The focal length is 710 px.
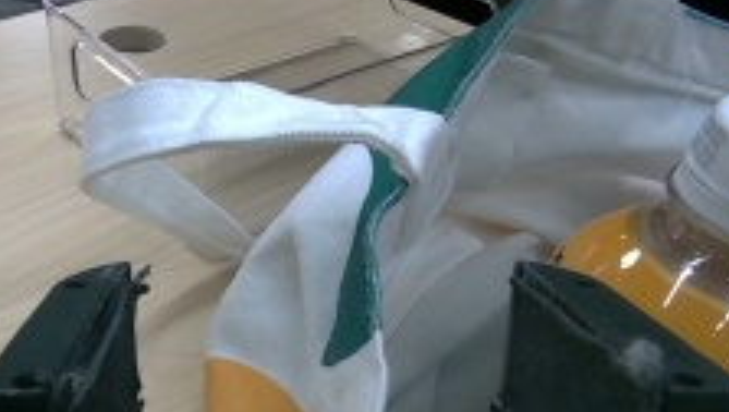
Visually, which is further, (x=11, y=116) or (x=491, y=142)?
(x=11, y=116)

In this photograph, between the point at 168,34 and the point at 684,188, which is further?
the point at 168,34

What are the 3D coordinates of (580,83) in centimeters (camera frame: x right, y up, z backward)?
(8.7, 4.9, -31.1)

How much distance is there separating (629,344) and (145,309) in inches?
9.98

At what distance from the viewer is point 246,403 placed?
0.658 feet

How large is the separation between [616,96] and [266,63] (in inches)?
10.89

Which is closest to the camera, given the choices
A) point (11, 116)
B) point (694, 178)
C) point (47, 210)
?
point (694, 178)

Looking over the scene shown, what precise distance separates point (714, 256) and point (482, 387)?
166 mm

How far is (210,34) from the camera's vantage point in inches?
21.56

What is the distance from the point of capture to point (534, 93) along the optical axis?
30.7 cm

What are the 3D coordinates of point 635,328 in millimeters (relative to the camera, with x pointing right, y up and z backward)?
(31, -14, -85)

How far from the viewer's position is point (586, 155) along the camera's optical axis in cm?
32.8

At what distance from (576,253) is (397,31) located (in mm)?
476

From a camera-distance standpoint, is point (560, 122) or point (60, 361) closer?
point (60, 361)

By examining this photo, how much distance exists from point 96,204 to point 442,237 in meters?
0.175

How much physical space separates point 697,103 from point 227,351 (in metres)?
0.238

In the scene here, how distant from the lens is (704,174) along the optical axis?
0.140 meters

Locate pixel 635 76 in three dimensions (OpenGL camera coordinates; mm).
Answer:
(110, 53, -317)

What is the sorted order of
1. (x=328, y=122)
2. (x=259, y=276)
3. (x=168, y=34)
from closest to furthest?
(x=328, y=122), (x=259, y=276), (x=168, y=34)

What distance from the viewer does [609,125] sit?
0.324 meters

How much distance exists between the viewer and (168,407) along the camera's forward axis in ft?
0.858

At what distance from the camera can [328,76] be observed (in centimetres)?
52.0

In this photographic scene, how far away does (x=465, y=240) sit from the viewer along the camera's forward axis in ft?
1.135
